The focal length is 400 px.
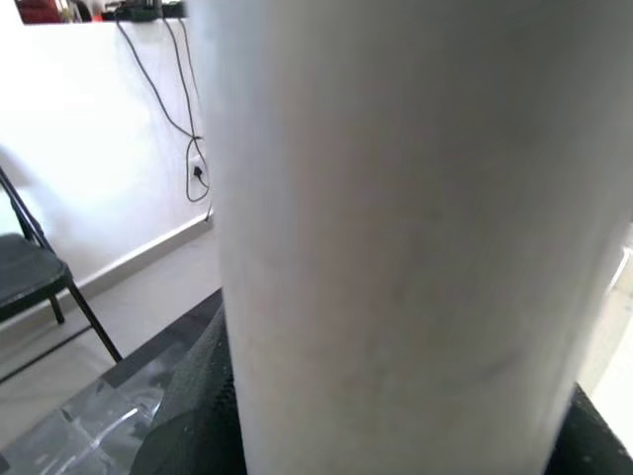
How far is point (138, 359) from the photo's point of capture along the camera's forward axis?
0.243 meters

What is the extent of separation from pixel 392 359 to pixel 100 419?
21.9 centimetres

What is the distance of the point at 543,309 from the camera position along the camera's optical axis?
0.051 m

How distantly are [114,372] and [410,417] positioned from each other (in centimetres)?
23.0

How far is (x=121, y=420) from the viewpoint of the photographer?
0.213m

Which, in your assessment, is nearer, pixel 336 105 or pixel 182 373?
pixel 336 105

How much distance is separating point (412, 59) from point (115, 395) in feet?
0.806

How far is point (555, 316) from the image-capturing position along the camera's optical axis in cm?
5.2

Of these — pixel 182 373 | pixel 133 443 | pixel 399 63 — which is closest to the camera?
pixel 399 63

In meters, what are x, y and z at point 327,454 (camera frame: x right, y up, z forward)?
(0.002, -0.034, 0.061)

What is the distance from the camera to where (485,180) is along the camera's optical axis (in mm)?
44

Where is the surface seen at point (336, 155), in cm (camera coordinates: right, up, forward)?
(0.2, 0.9, 4.5)

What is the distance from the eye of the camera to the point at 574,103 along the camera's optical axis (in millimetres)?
42

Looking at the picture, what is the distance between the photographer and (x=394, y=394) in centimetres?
5.5

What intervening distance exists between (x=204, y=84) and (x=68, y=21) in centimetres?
129.4

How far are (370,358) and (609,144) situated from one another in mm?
38

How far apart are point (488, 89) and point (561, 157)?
0.012m

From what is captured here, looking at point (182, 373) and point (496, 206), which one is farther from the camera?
point (182, 373)

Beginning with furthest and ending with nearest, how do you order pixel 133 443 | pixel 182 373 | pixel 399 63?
pixel 133 443, pixel 182 373, pixel 399 63

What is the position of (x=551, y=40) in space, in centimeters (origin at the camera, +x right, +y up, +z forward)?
(2.3, 1.9, 4.0)

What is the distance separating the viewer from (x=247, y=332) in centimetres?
6.2

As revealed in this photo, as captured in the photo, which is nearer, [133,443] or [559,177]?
[559,177]

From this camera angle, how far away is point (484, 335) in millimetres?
51
